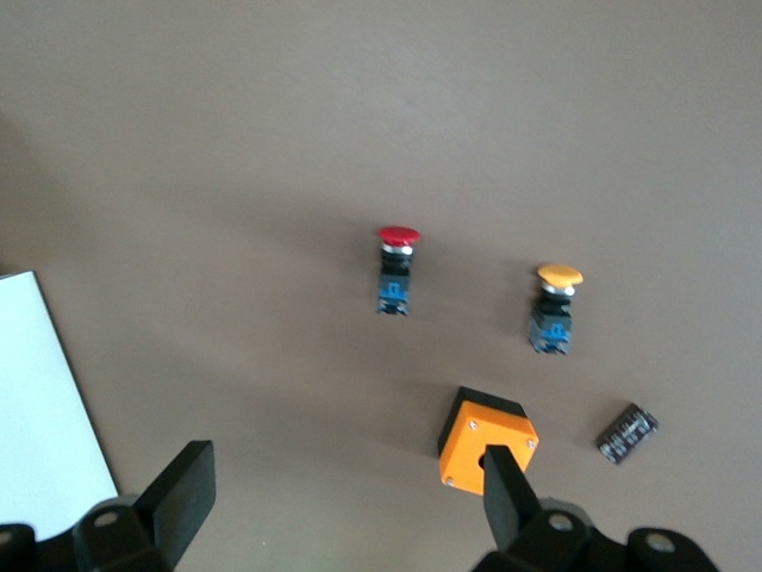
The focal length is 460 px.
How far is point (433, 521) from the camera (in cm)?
53.8
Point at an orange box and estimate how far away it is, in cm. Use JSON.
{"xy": [482, 420], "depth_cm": 43.6}
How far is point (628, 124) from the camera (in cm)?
41.2
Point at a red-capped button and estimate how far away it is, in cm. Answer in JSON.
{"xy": [393, 235], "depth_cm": 41.6}
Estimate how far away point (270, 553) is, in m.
0.559
